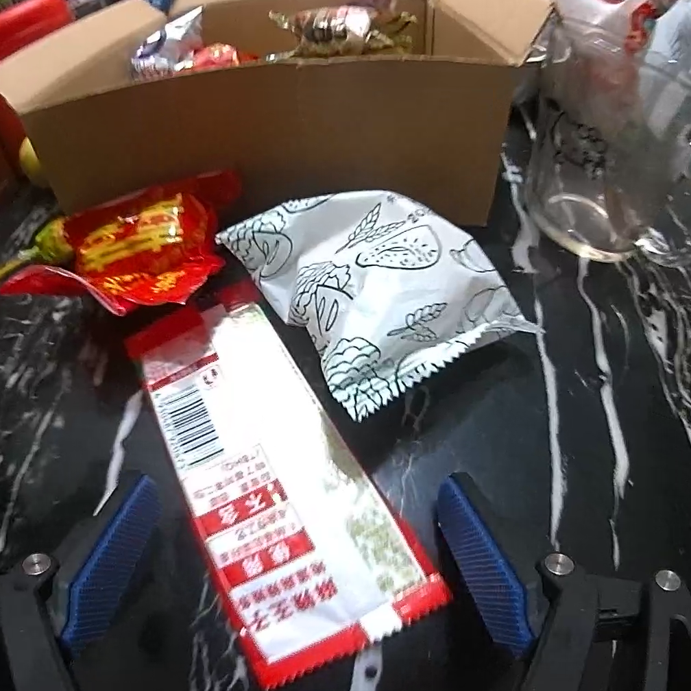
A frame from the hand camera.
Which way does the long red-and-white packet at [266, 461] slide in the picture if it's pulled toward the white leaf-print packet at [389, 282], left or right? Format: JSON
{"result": "right"}
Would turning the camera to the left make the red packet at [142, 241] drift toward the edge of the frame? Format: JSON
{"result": "no"}
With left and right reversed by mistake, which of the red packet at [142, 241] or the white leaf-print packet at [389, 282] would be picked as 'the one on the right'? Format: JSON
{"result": "the red packet"}
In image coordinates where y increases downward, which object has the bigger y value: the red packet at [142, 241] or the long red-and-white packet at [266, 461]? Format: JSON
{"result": "the long red-and-white packet"}
